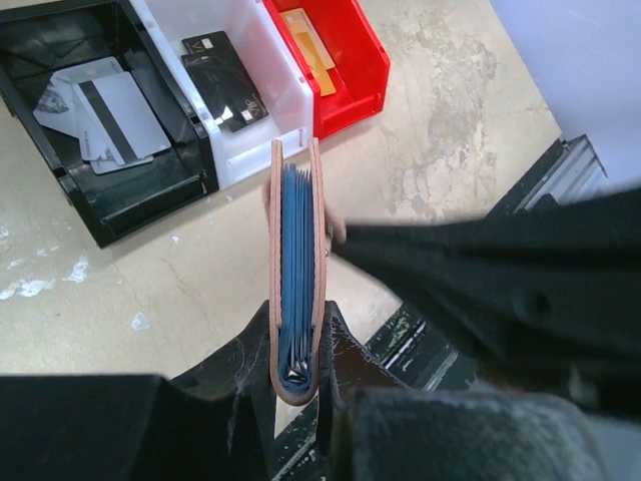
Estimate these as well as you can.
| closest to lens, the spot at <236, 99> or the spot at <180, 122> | The spot at <180, 122> |
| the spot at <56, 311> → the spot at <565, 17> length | 86 centimetres |
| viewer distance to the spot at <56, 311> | 33 centimetres |
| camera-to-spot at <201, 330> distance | 39 centimetres |
